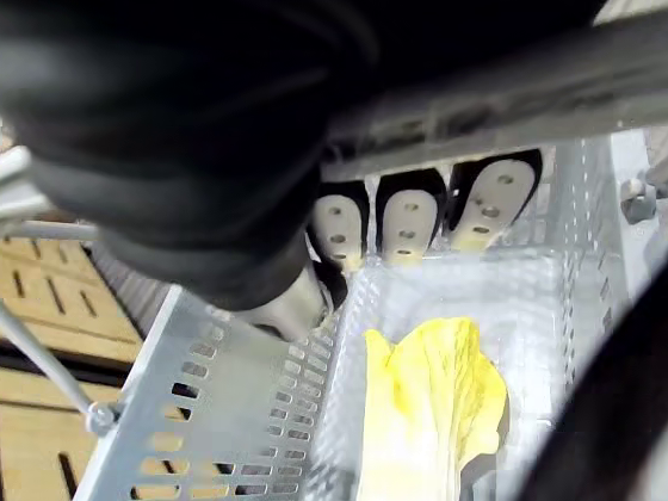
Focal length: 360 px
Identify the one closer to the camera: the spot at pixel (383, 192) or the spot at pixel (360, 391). the spot at pixel (383, 192)
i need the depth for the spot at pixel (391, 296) 36.7 centimetres
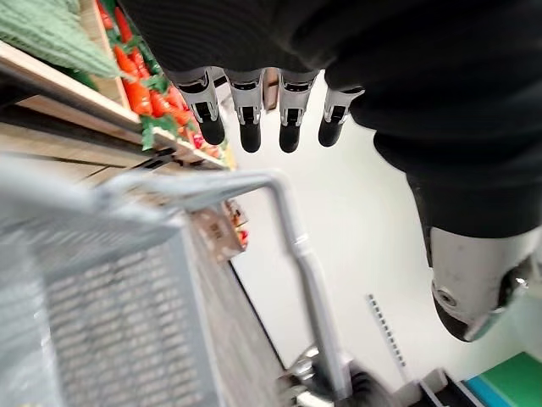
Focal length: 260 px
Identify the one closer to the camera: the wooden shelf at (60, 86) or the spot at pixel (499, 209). the spot at pixel (499, 209)
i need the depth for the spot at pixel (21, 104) 32.9 centimetres
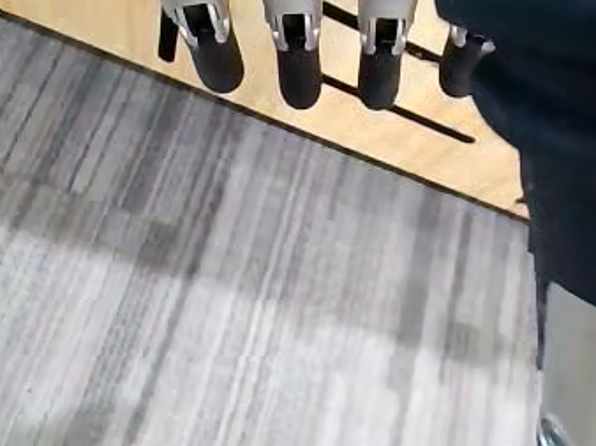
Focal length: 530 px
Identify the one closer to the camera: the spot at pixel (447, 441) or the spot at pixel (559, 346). the spot at pixel (559, 346)
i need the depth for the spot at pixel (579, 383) 8.0 centimetres
